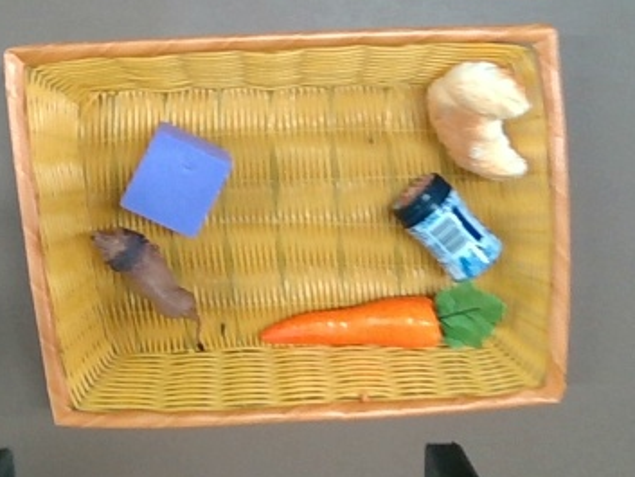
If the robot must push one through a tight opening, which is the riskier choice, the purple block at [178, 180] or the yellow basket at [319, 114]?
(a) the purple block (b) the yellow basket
b

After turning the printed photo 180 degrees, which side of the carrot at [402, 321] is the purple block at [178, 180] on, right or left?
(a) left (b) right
b

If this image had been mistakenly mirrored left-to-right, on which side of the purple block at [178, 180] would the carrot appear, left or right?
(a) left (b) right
a

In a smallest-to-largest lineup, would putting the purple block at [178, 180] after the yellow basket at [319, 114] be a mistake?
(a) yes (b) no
a

